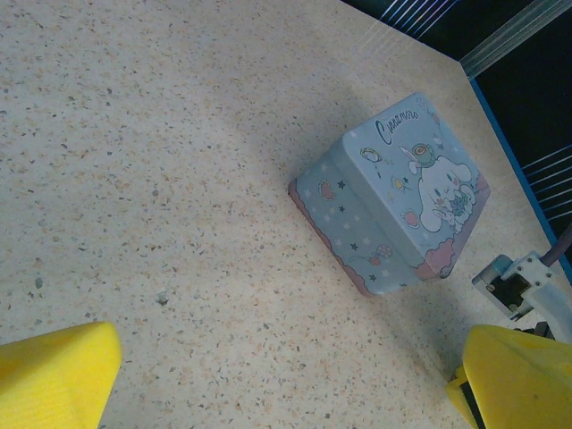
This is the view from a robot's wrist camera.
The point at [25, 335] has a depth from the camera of 0.168 m.
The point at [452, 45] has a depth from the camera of 0.709 m.
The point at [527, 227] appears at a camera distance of 0.559 m.
